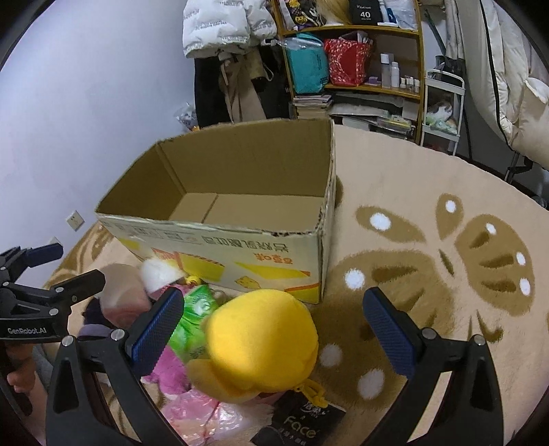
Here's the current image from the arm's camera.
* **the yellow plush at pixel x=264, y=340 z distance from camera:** 120 mm.
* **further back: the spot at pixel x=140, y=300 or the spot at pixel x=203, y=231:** The spot at pixel x=140, y=300.
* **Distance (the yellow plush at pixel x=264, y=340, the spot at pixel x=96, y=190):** 1242 mm.
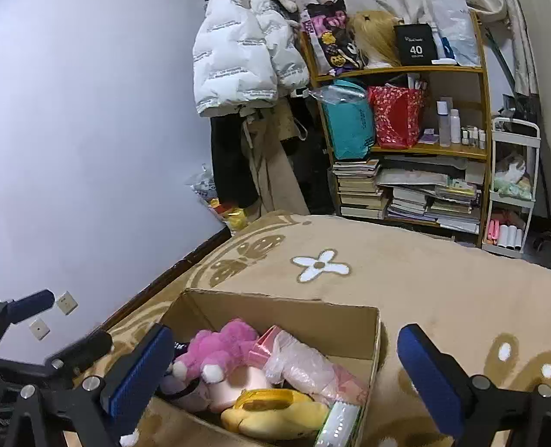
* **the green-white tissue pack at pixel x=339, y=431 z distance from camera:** 163 mm.
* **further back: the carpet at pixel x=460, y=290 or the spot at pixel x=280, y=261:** The spot at pixel x=280, y=261.
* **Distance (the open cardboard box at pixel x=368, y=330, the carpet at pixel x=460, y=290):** 208 mm.
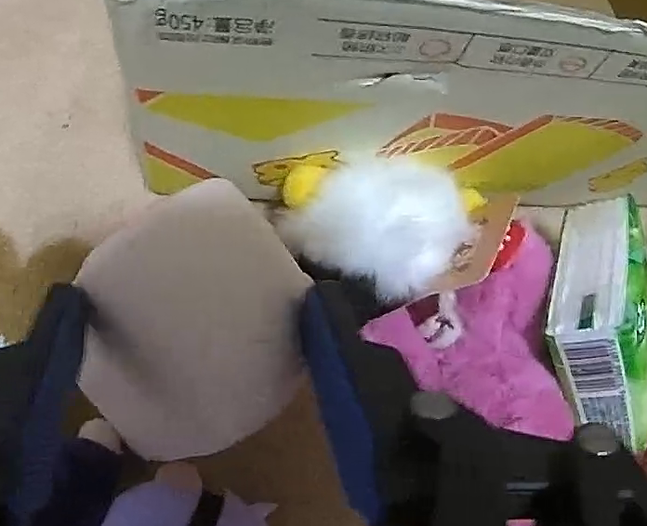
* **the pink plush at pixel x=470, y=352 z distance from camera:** 168 mm.
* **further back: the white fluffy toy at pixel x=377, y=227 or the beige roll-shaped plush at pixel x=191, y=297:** The white fluffy toy.
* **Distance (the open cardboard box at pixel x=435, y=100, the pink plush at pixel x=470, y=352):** 74 mm.
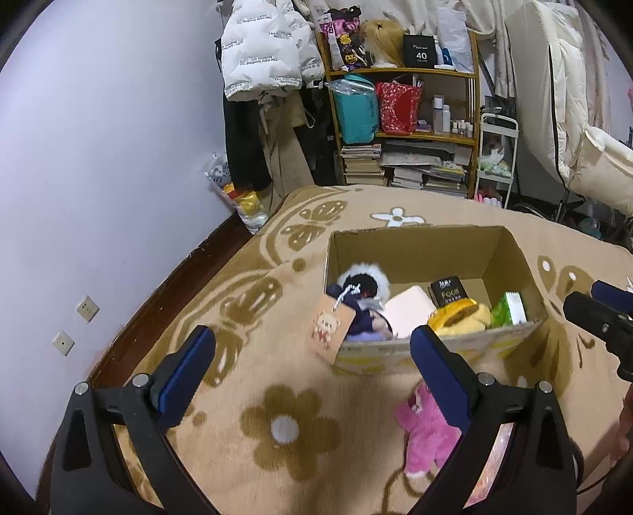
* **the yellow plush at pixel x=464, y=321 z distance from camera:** 225 mm.
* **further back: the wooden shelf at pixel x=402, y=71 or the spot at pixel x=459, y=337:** The wooden shelf at pixel x=402, y=71.
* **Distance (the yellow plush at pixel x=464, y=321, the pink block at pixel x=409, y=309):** 68 mm.
